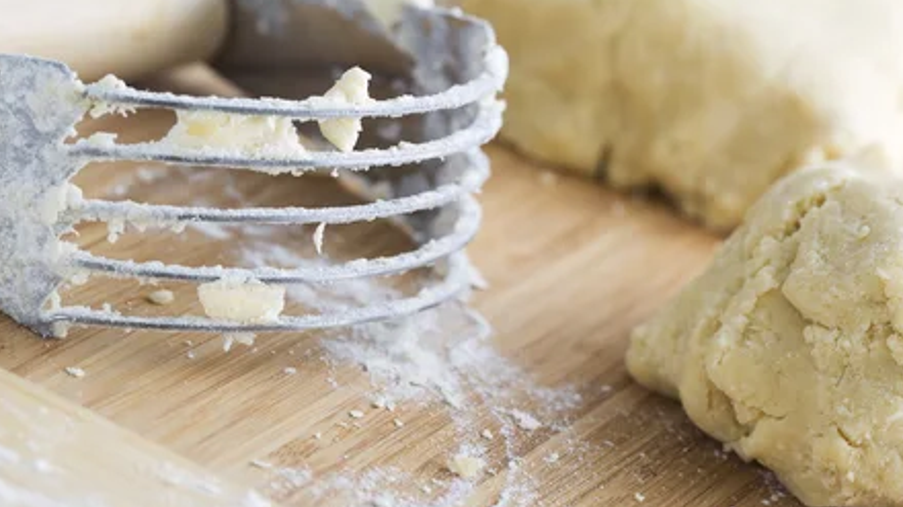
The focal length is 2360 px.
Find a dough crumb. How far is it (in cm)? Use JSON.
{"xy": [234, 134], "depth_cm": 38.8}
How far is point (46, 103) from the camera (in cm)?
37.4
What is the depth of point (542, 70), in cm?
50.4
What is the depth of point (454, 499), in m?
0.38
